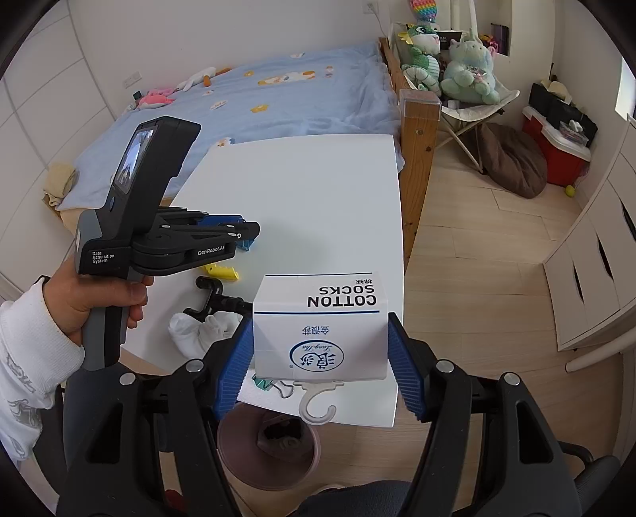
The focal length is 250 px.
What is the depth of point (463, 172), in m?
0.950
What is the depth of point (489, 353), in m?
0.547
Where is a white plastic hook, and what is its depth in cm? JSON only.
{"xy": [314, 420], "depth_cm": 12.5}
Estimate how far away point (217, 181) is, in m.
0.347
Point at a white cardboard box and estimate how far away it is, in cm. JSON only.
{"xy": [318, 327], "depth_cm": 11.0}
